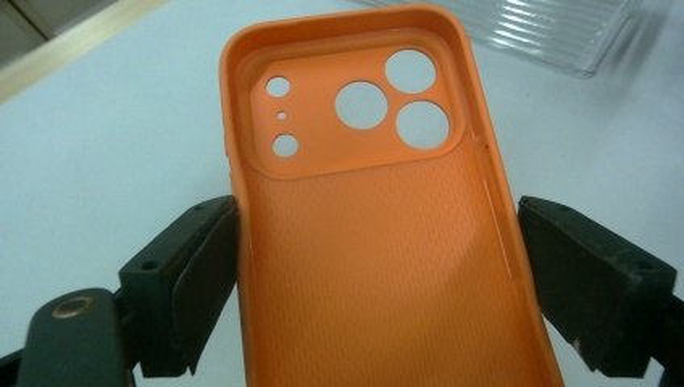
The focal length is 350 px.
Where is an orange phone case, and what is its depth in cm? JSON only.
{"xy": [387, 302], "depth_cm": 8.8}
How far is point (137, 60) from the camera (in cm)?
29.9
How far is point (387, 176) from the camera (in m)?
0.096
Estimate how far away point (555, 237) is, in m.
0.074
